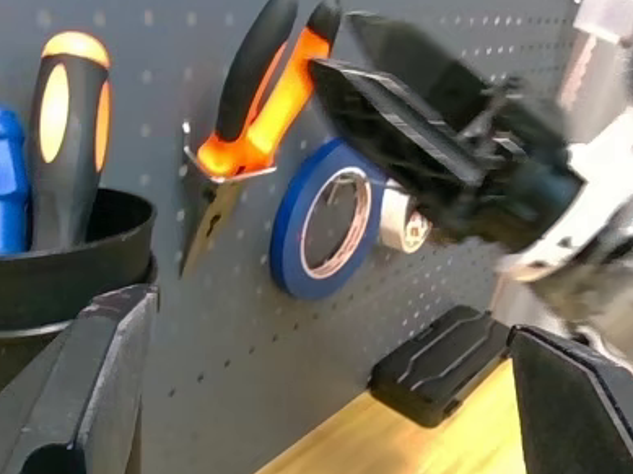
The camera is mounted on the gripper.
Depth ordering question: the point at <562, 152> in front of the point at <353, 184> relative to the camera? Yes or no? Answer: Yes
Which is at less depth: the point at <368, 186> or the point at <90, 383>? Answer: The nearer one is the point at <90, 383>.
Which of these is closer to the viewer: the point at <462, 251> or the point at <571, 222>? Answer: It looks like the point at <571, 222> is nearer.
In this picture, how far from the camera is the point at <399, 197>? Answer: The depth is 48.5 centimeters.
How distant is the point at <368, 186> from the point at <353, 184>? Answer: ~1.1 centimeters
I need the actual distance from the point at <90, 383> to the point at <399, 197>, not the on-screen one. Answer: My estimate is 41.2 centimeters.
